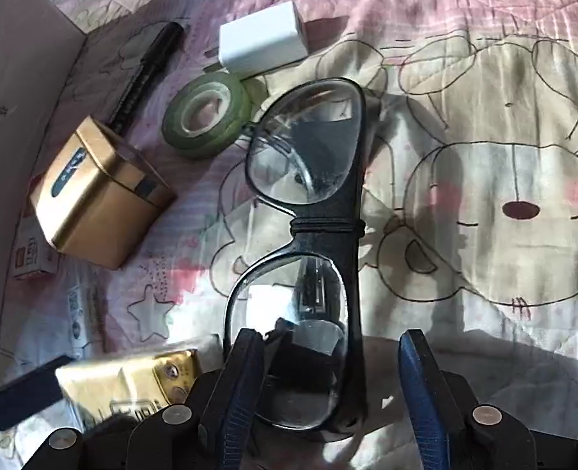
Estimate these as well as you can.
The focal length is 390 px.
Taking the point at (179, 356) as the reference, how far behind it is the point at (193, 4) in depth? Reply in plain English.
The point at (193, 4) is farther from the camera than the point at (179, 356) by 0.121 m.
how far is it the pack at (126, 379) to the point at (476, 263)
Reply in plain English.
The segment joining the pack at (126, 379) and the point at (476, 263) has a length of 0.130 m.
What depth does the camera see the pack at (126, 379) at? Reply in plain English.
The camera's distance to the pack at (126, 379) comes out to 0.122 m.
